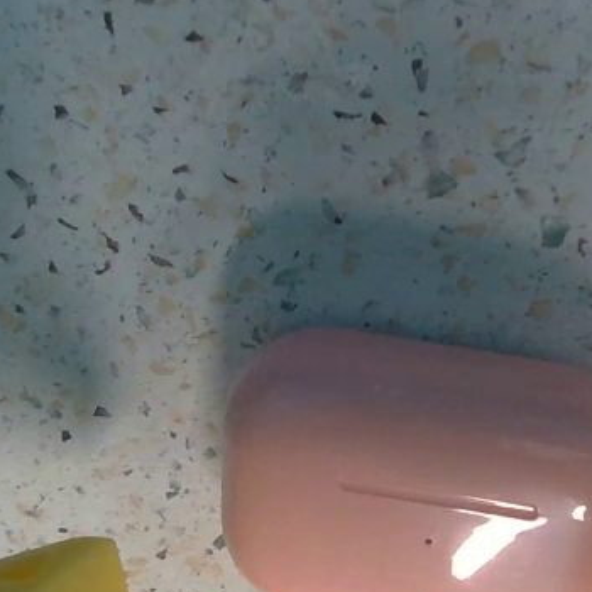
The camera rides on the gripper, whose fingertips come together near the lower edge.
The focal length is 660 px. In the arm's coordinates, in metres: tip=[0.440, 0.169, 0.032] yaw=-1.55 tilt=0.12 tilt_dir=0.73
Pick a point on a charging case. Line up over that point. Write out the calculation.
Charging case: at (440, 489)
Going straight down, the gripper lands at: (401, 570)
Gap right in the image ≈ 0.005 m
Gap up in the image ≈ 0.015 m
Image right, in the arm's axes = (cos(yaw), sin(yaw)) = (cos(-1.55), sin(-1.55)) = (0.021, -1.000)
Image up, in the arm's axes = (-sin(yaw), cos(yaw)) = (1.000, 0.021)
Move = gap right × image right + gap up × image up = 0.005 × (0.021, -1.000) + 0.015 × (1.000, 0.021) = (0.015, -0.005) m
New position = tip + move = (0.440, 0.169) + (0.015, -0.005) = (0.455, 0.164) m
Length of the move = √(0.015² + (-0.005)²) = 0.016 m
Lined up already (within 0.02 m)? 0.016 < 0.02, so yes
